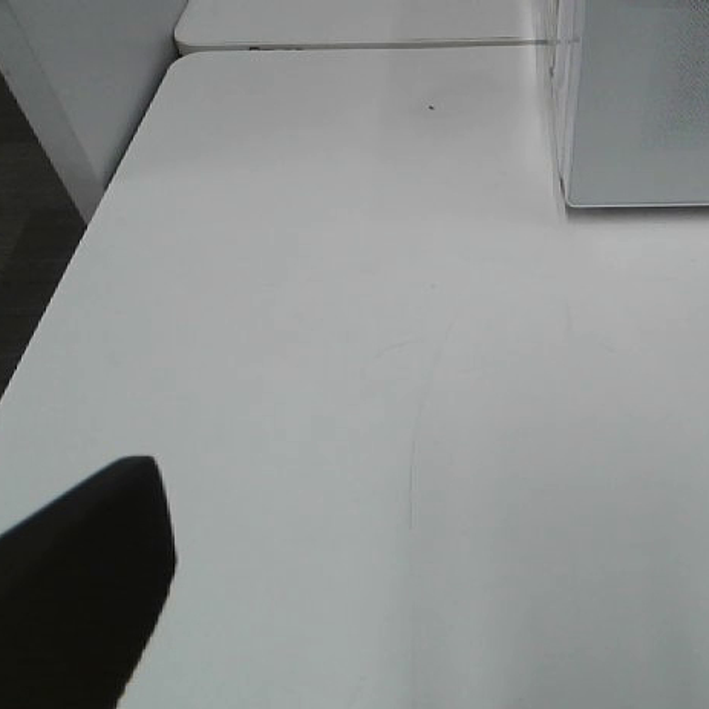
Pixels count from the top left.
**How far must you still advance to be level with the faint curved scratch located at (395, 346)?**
33.5 cm ahead.

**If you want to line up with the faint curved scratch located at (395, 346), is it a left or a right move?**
Going by the photo, left.

